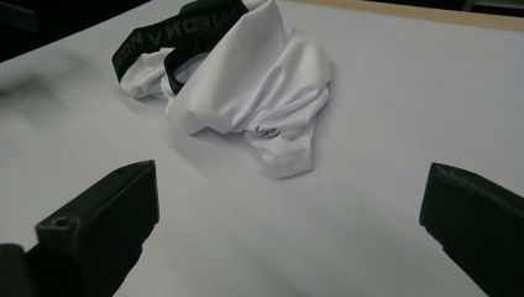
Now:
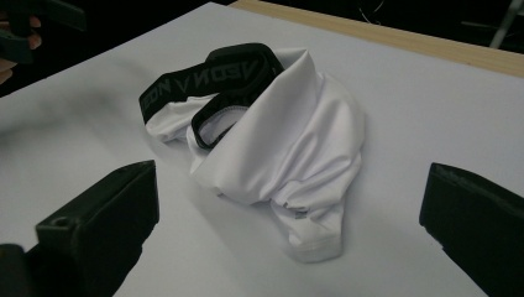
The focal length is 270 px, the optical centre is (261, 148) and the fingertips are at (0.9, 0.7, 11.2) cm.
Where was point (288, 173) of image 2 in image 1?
[259, 103]
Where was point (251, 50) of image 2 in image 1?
[220, 1]
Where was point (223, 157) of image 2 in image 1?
[196, 86]
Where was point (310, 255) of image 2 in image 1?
[283, 170]
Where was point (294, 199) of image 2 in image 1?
[266, 123]
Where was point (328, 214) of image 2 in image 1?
[298, 136]
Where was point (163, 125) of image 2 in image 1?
[137, 79]
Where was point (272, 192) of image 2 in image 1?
[244, 120]
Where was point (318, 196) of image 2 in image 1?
[288, 119]
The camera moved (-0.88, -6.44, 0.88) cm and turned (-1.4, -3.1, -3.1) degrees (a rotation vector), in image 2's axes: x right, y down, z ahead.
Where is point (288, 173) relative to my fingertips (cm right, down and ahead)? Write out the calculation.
Same point in image 1: (259, 103)
Lens distortion: small
With the camera's turn undone = (259, 103) rotated by (1.4, 3.1, 3.1) degrees = (276, 96)
Parallax in y = 96 - 173 = -77 px
Pixels from centre = 96 - 148 = -52 px
Depth = (focal length · move down - pixels from centre · move ahead) / parallax = (270 · (-6.44) - (-52) · 0.88) / (-77) = (-1738.8 - (-45.76)) / (-77) = -1693.04 / (-77) = 22.0 cm
Right of the camera = (x - centre x) · depth / focal length = (288 - 261) · 22.0 / 270 = 2.2 cm
Down from the camera = (y - centre y) · depth / focal length = (173 - 148) · 22.0 / 270 = 2.0 cm
From the fingertips = (right, down, depth) - fingertips = (2.2, 2.0, 22.0) - (0.9, 0.7, 11.2) = (1.3, 1.3, 10.8) cm
If I closed now, would that point be between the fingertips? no
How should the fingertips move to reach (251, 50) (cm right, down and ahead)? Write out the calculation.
Same point in image 1: (220, 1)
Lens distortion: small
With the camera's turn undone = (220, 1) rotated by (1.4, 3.1, 3.1) degrees = (243, -8)
Parallax in y = -8 - 50 = -58 px
Pixels from centre = -8 - 148 = -156 px
Depth = (focal length · move down - pixels from centre · move ahead) / parallax = (270 · (-6.44) - (-156) · 0.88) / (-58) = (-1738.8 - (-137.28)) / (-58) = -1601.52 / (-58) = 27.6 cm
Right of the camera = (x - centre x) · depth / focal length = (251 - 261) · 27.6 / 270 = -1.0 cm
Down from the camera = (y - centre y) · depth / focal length = (50 - 148) · 27.6 / 270 = -10.0 cm
From the fingertips = (right, down, depth) - fingertips = (-1.0, -10.0, 27.6) - (0.9, 0.7, 11.2) = (-1.9, -10.7, 16.4) cm
If I closed now, would that point be between the fingertips? no
